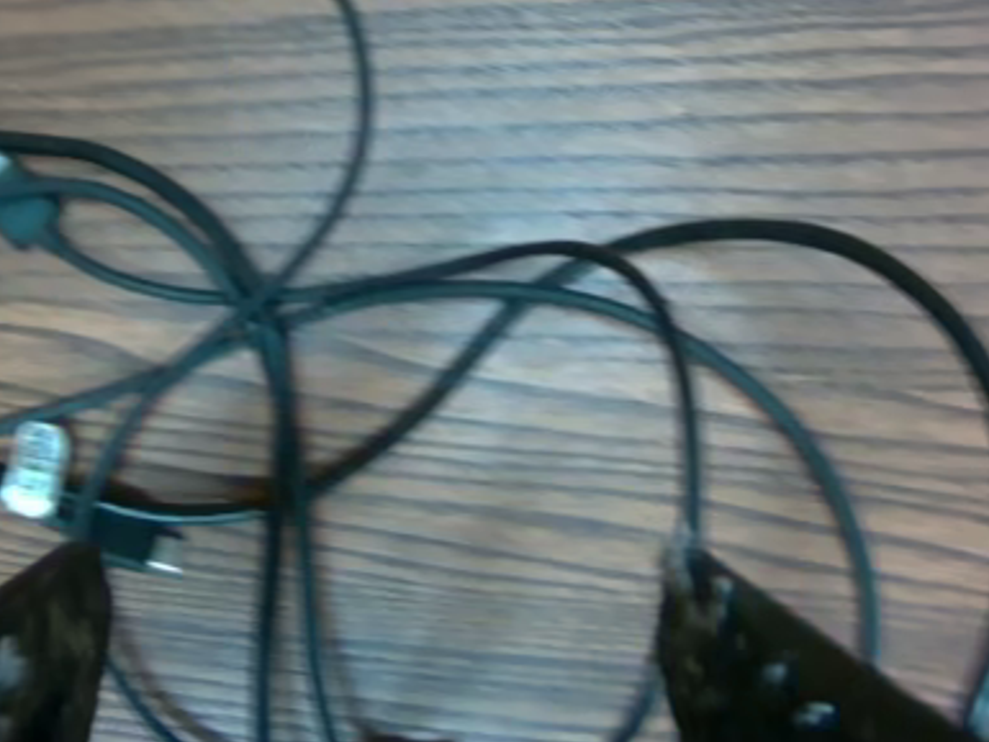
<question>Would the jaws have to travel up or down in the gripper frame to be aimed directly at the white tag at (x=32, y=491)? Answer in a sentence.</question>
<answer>For pointing at the white tag at (x=32, y=491), the required vertical shift in the gripper frame is down.</answer>
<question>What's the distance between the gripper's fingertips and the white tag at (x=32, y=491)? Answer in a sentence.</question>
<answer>The straight-line distance between the gripper tips and the white tag at (x=32, y=491) is 12.5 centimeters.</answer>
